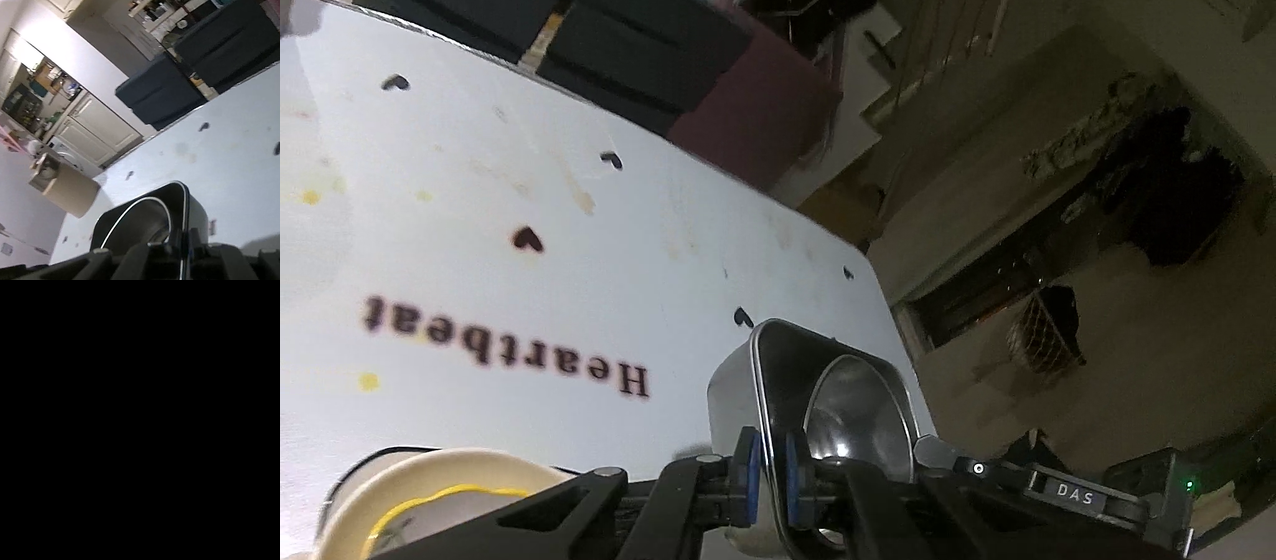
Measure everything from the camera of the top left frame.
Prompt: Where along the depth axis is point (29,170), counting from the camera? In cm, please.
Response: roughly 132.3 cm

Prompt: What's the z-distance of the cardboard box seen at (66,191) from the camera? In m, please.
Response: roughly 0.734 m

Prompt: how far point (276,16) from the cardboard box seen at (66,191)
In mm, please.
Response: roughly 1822 mm

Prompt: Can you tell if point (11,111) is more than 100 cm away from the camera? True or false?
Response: true

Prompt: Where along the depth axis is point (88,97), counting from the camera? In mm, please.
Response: roughly 2517 mm

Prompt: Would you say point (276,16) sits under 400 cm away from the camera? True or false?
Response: true

